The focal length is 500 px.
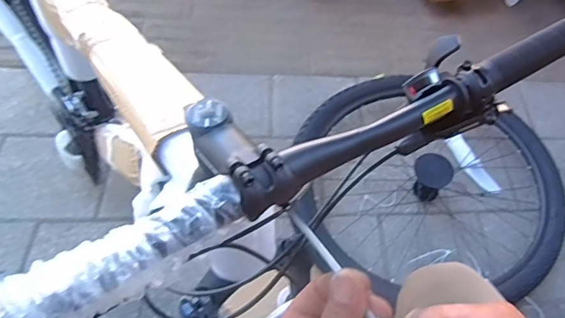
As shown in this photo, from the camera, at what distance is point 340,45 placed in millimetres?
1478

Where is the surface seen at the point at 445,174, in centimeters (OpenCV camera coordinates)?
(36.3, 3.3, 105.9)

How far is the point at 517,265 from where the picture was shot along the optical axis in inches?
38.94

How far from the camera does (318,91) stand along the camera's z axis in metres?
1.39

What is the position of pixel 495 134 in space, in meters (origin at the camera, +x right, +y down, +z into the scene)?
(0.548, -0.065, 1.206)

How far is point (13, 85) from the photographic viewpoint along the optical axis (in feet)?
4.59

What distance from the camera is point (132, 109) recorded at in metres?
0.54

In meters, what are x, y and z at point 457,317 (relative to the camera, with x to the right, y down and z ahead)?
(0.110, 0.099, 0.291)

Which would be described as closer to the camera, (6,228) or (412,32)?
(6,228)

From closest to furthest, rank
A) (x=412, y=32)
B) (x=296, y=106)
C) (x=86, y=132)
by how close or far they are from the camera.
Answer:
(x=86, y=132) < (x=296, y=106) < (x=412, y=32)

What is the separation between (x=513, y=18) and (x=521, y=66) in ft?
4.76

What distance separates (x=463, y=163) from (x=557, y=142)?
1.068 ft

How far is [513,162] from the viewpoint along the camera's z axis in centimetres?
117.1

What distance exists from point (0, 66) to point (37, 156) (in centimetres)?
35.5

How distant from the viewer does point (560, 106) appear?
4.441ft

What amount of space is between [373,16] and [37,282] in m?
1.40

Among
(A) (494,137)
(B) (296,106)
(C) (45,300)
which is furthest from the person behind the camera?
(B) (296,106)

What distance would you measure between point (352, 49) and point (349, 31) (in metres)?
0.06

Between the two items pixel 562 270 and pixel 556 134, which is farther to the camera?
pixel 556 134

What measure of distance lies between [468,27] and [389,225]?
90.2 cm

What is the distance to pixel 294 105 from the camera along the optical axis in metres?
1.34

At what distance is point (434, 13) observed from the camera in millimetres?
1610

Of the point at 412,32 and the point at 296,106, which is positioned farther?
the point at 412,32
